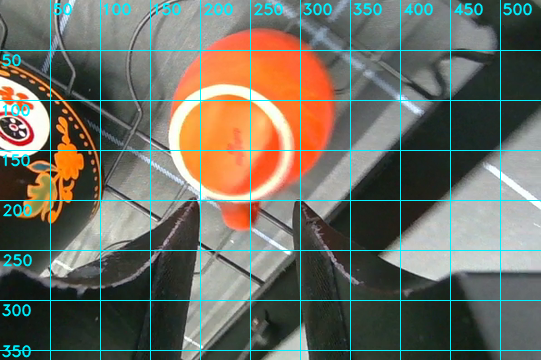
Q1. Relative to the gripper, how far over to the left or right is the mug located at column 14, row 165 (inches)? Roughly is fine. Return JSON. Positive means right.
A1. {"right_in": -3}

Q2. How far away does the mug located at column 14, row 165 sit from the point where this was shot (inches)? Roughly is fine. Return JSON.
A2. {"estimate_in": 5}

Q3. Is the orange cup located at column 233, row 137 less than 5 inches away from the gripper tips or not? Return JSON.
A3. {"estimate": true}

